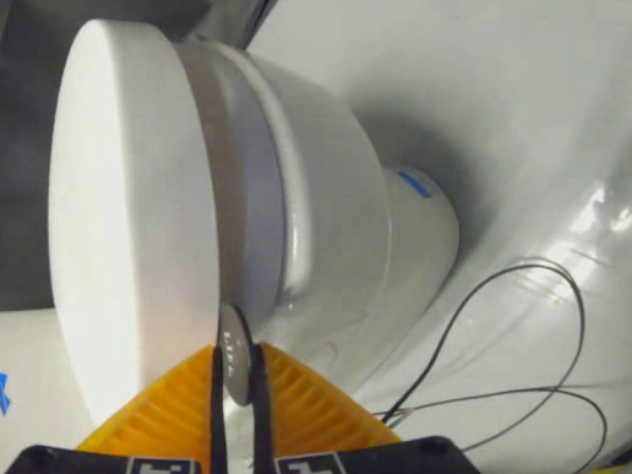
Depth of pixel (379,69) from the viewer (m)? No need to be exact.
around 0.54m
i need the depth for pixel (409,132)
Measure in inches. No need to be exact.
around 20in
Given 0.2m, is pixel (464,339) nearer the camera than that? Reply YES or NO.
NO
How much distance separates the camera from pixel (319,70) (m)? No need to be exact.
around 0.62m
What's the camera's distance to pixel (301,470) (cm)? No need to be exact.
around 7cm
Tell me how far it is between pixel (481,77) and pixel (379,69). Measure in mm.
around 173mm
